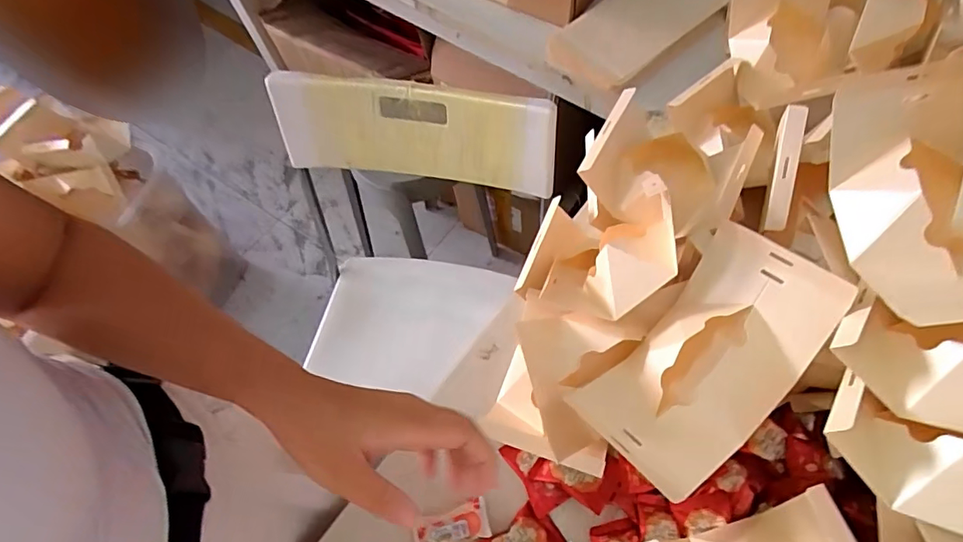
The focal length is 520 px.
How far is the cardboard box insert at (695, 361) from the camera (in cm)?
44.4
